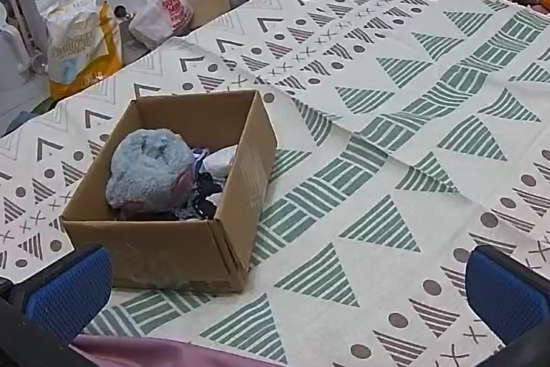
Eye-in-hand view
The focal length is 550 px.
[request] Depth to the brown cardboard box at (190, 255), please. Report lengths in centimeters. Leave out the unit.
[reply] 44.1
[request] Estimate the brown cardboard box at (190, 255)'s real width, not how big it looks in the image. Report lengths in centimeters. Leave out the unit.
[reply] 17.9
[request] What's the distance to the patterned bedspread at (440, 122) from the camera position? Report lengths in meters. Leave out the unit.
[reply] 0.610
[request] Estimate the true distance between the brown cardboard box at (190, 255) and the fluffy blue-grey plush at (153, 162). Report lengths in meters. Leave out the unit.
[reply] 0.121
